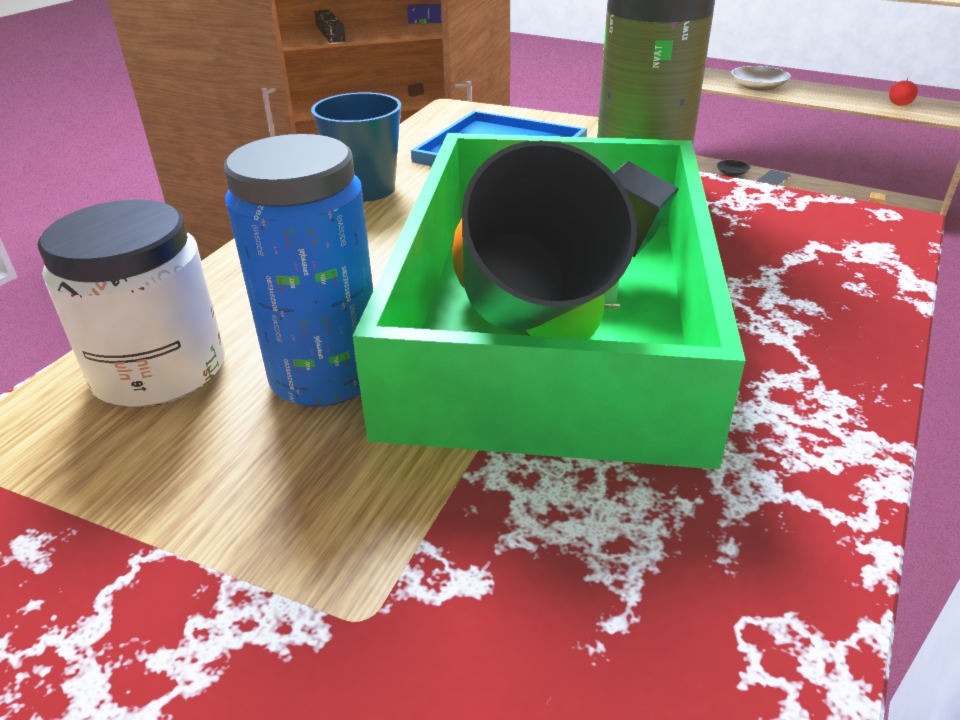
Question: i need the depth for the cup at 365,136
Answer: 66.3 centimeters from the camera.

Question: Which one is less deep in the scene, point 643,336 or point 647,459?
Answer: That would be point 647,459.

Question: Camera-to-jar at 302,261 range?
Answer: Roughly 40.4 centimeters from the viewpoint.

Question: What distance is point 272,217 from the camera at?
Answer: Around 38.9 centimeters.

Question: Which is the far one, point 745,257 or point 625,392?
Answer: Point 745,257 is further away.

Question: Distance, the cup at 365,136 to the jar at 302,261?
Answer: I get 29.6 centimeters.

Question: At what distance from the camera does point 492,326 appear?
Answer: Roughly 53.3 centimeters.

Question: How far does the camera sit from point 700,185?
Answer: 54.4 centimeters.

